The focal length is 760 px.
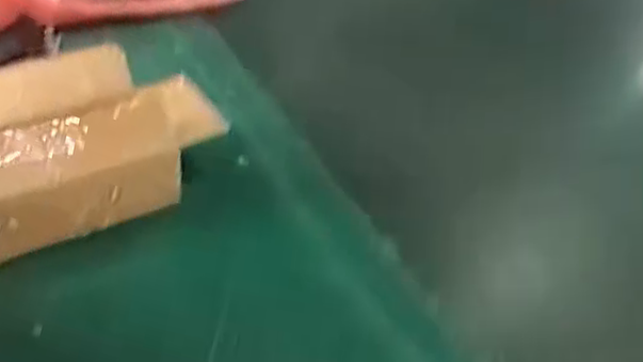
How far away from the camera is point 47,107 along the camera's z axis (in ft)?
1.65

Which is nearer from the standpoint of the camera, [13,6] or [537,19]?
[13,6]

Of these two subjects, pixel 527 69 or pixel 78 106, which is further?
pixel 527 69

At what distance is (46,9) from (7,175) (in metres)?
0.28

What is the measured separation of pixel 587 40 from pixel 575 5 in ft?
0.23

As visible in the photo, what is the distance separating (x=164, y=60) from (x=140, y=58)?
0.082 ft

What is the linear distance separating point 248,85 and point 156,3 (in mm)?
145

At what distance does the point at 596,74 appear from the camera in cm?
102.9

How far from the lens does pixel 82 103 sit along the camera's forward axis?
1.676 ft

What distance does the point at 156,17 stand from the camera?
2.600ft

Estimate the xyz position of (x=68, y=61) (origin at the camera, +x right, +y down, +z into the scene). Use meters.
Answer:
(-0.182, -0.086, 0.541)

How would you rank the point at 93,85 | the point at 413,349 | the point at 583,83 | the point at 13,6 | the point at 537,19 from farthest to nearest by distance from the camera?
the point at 583,83 → the point at 537,19 → the point at 13,6 → the point at 93,85 → the point at 413,349

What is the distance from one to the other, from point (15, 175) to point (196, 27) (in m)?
0.36

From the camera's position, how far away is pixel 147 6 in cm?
78.8

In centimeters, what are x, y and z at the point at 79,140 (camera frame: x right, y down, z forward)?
(-16.0, -2.7, 49.8)

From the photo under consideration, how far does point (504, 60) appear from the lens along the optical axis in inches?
39.97

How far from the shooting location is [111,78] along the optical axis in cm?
54.0

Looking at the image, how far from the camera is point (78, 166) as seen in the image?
19.10 inches

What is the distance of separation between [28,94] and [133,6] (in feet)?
1.02

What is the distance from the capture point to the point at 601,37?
38.51 inches

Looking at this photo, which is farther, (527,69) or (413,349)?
(527,69)

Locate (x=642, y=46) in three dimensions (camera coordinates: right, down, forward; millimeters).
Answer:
(412, -173, 991)

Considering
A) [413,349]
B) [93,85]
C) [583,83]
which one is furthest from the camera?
[583,83]
